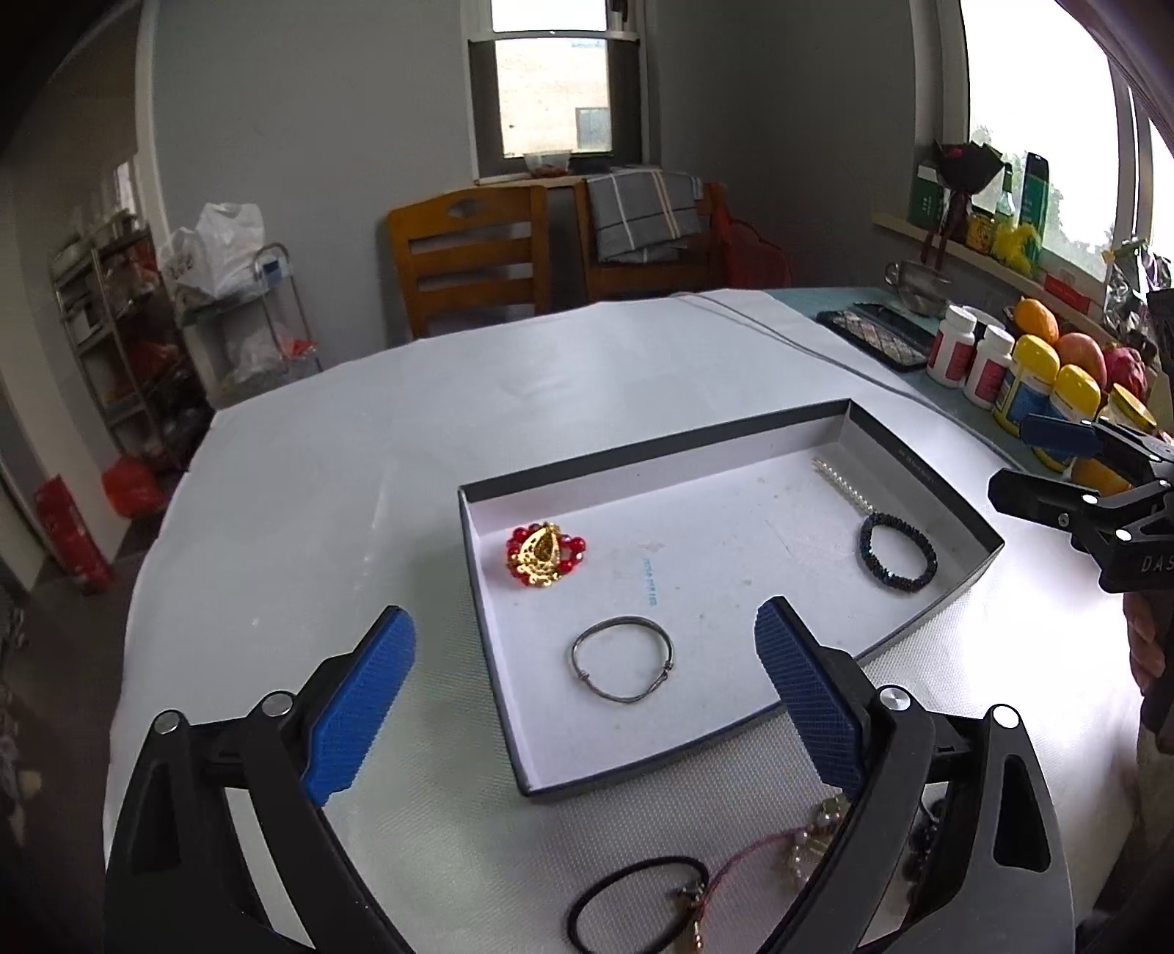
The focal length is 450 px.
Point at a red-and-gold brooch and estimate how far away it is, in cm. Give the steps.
Location: (545, 555)
Endpoints: (505, 554), (585, 554)
Apparent size = 585 - 505 = 80 px
True size ≈ 4.4 cm
Distance from the camera = focal length * true size / apparent size = 450 * 4.4 / 80 = 24.8 cm
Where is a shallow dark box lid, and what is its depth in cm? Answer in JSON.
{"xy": [800, 416], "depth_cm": 29.9}
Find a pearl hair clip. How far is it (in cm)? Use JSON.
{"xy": [844, 481], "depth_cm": 28.8}
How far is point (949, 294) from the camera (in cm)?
55.5
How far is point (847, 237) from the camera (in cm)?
89.8
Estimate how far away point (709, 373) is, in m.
0.420
